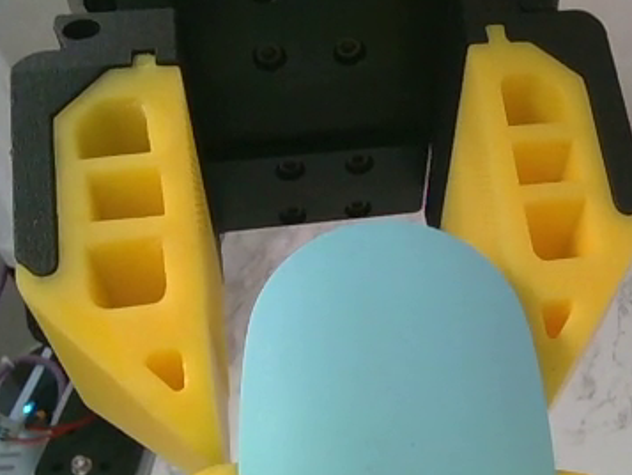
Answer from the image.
whats closer to the camera pixel <170, 330> or pixel <459, 93> pixel <170, 330>
Between pixel <206, 41> and pixel <181, 103>, what's the distance, in cm? No need to be exact. 3
Need the farther of pixel <16, 381> and pixel <595, 298> from the camera. pixel <16, 381>
